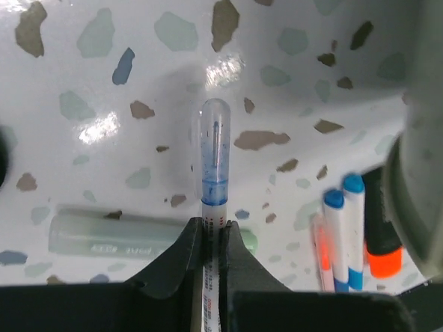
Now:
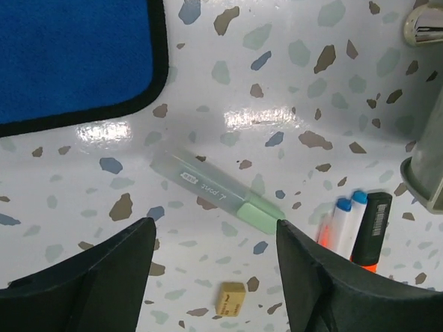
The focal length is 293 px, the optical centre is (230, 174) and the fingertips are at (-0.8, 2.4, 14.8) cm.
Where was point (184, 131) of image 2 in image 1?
[73, 194]
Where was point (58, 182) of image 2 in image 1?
out of view
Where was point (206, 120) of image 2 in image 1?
[93, 171]
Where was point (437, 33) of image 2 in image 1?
out of view
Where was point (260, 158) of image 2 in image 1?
[194, 186]
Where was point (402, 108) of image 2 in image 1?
[381, 46]
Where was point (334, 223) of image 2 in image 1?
[329, 223]
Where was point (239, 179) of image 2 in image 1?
[178, 218]
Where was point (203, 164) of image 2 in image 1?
[118, 224]
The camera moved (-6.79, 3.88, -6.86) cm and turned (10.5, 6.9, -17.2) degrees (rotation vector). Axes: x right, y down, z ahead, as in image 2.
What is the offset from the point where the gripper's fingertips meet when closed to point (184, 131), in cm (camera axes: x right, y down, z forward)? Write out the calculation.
In image 1: (73, 194)
Lens distortion: small
With the camera's turn undone = (73, 194) rotated by (-10.5, -6.9, 17.2) degrees = (15, 194)
Parallax in x = 15 - 184 = -169 px
Pixels from centre = 15 - 230 = -215 px
Depth = (focal length · move right - pixels from centre · move ahead) / parallax = (293 · (-6.79) - (-215) · (-6.86)) / (-169) = (-1989.47 - 1474.9) / (-169) = -3464.37 / (-169) = 20.5 cm
Right of the camera = (x - centre x) · depth / focal length = (184 - 230) · 20.5 / 293 = -3.2 cm
Down from the camera = (y - centre y) · depth / focal length = (131 - 174) · 20.5 / 293 = -3.0 cm
From the fingertips = (right, down, depth) - fingertips = (-3.2, -3.0, 20.5) - (-0.8, 2.4, 14.8) = (-2.4, -5.4, 5.7) cm
Between the fingers? no
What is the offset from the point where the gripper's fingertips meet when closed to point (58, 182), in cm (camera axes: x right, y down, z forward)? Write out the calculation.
In image 1: out of view, so can't triangulate
Depth by eye ≈ 20.4 cm
Right of the camera = (x - centre x) · depth / focal length = (58 - 230) · 20.4 / 293 = -12.0 cm
Down from the camera = (y - centre y) · depth / focal length = (182 - 174) · 20.4 / 293 = 0.6 cm
From the fingertips = (right, down, depth) - fingertips = (-12.0, 0.6, 20.4) - (-0.8, 2.4, 14.8) = (-11.2, -1.8, 5.6) cm
Between the fingers? no
